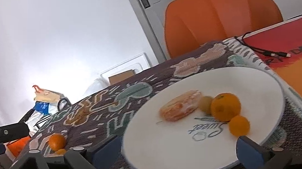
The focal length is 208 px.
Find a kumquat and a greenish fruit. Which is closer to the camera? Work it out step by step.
Kumquat: at (238, 125), depth ≈ 21.8 cm
Greenish fruit: at (206, 104), depth ≈ 27.9 cm
Comparison: 21.8 < 27.9
Closer: kumquat
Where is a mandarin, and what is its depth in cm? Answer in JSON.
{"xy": [226, 106], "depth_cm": 24.4}
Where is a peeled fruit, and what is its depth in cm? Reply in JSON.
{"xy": [180, 108], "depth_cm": 29.7}
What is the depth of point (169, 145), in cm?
25.7
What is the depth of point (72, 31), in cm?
164.2
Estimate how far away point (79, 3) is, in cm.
155.3
